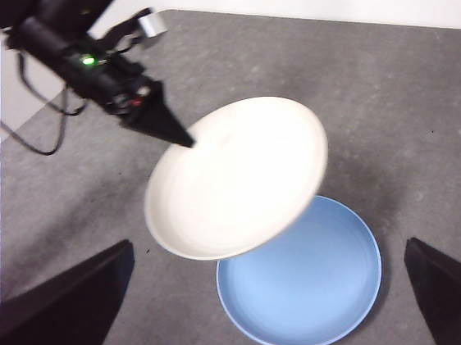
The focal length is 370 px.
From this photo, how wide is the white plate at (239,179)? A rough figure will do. Roughly 8 inches.
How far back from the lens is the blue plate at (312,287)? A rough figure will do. Roughly 18 inches.
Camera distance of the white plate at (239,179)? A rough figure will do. Roughly 15 inches.
